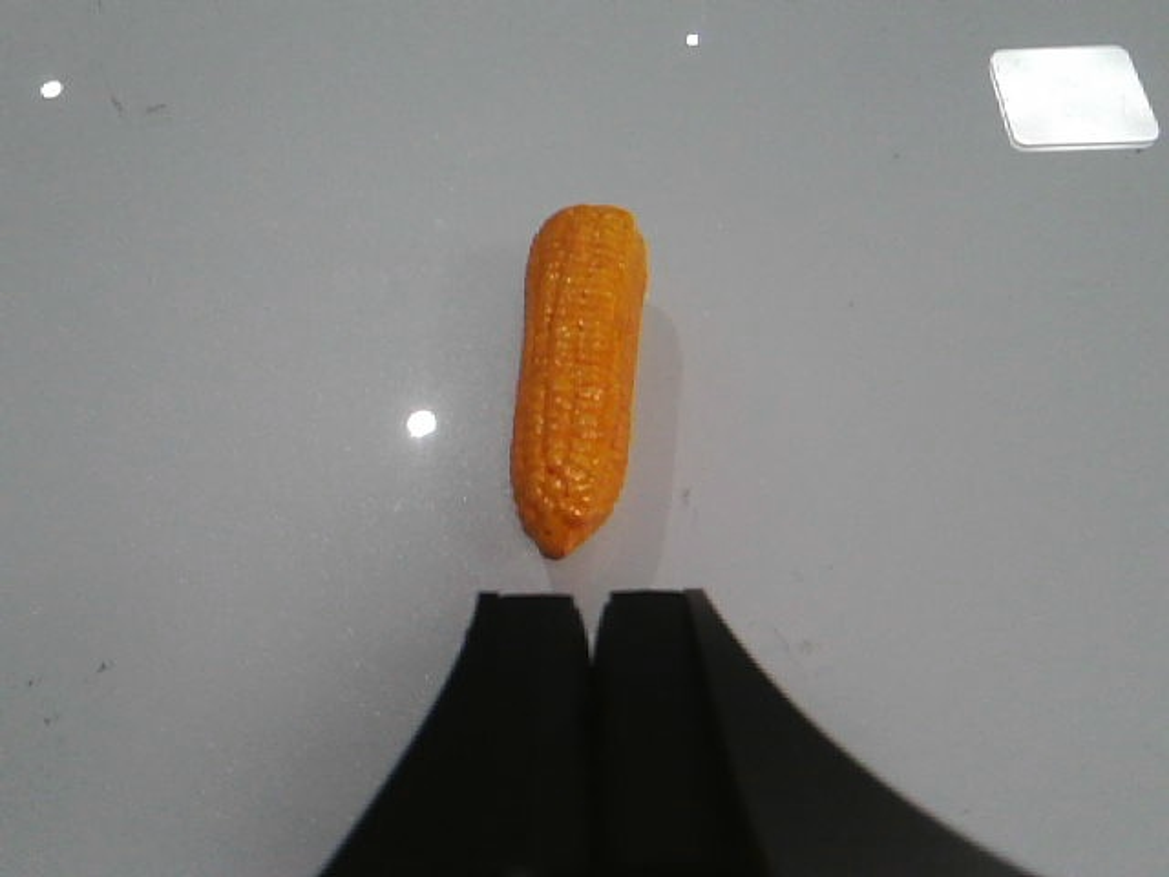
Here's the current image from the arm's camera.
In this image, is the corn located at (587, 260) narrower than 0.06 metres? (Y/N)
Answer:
Y
